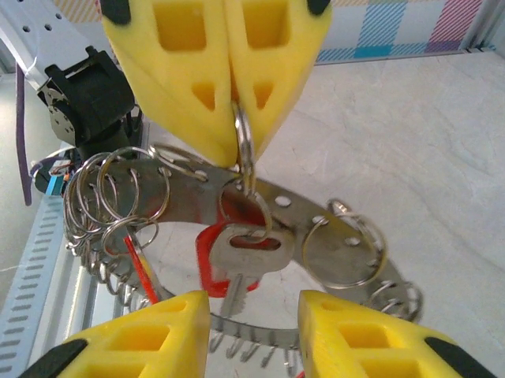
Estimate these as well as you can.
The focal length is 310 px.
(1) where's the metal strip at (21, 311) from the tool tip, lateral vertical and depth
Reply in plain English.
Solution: 226 mm left, 169 mm down and 150 mm forward in the gripper frame.
